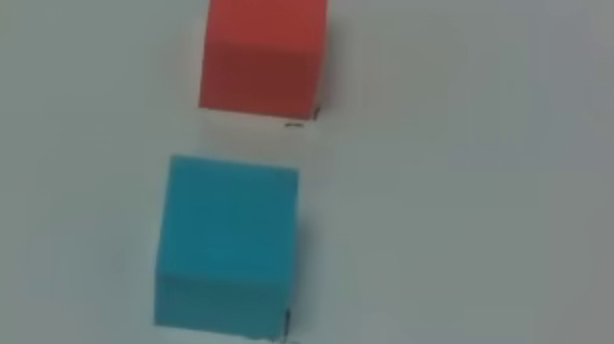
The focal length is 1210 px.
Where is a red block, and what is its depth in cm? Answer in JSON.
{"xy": [267, 21], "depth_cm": 41.3}
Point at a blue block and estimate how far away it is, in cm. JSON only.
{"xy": [227, 255], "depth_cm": 36.7}
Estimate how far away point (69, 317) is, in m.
0.40
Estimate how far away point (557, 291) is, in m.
0.41
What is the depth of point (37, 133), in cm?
43.5
